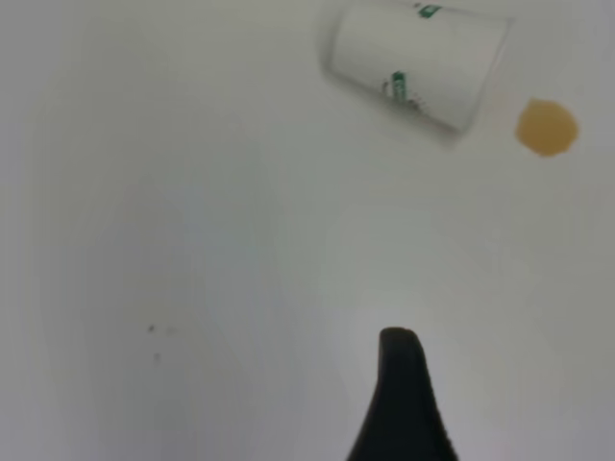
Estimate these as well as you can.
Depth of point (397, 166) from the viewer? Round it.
roughly 48 cm
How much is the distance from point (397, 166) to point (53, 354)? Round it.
roughly 30 cm
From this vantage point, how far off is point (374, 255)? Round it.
roughly 46 cm
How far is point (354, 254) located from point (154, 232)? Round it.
roughly 16 cm
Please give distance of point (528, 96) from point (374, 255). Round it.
roughly 19 cm
